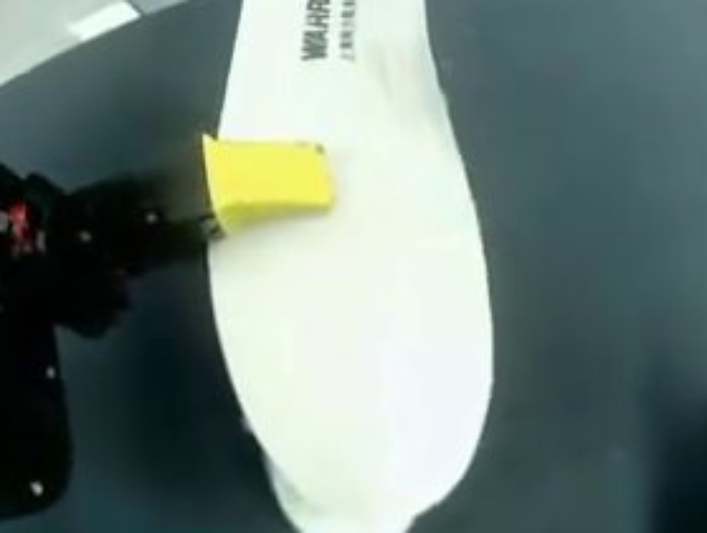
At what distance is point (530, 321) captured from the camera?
32.4 cm

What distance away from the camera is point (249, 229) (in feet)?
0.525

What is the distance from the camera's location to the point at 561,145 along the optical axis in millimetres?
339

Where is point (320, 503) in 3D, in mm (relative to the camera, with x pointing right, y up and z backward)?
(-9, -66, -139)

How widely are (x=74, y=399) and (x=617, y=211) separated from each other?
15.61 inches

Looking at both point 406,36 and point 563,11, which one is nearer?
point 406,36

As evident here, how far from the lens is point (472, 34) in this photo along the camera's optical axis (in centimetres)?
35.4

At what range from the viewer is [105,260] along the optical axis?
0.510 ft

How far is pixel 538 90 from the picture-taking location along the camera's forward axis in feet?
1.132

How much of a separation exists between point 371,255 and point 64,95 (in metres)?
0.346

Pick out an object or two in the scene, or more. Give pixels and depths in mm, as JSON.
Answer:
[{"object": "insole", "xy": [353, 272], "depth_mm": 159}]

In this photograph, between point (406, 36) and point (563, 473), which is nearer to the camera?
point (406, 36)

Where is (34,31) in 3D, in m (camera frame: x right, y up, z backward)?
(-0.868, 0.742, -1.241)

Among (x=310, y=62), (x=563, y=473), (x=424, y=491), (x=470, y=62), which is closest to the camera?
(x=424, y=491)

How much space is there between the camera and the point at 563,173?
336 millimetres

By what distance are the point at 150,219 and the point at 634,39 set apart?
0.376m

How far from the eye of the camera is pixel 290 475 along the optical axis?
0.465 ft

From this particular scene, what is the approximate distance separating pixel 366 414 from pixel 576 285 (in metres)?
0.228
